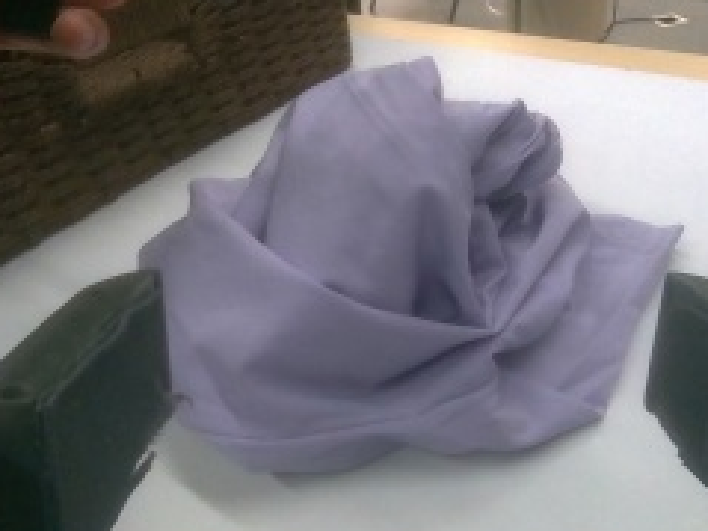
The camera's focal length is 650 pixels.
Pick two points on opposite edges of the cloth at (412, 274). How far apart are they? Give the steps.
Actual size: about 13.2 cm
Edges: (390, 66), (432, 452)
Size in the image = sqrt((432 - 390)^2 + (452 - 66)^2) = 388 px
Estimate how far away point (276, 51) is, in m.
0.458
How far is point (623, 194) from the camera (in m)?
0.339
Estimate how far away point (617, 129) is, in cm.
39.4
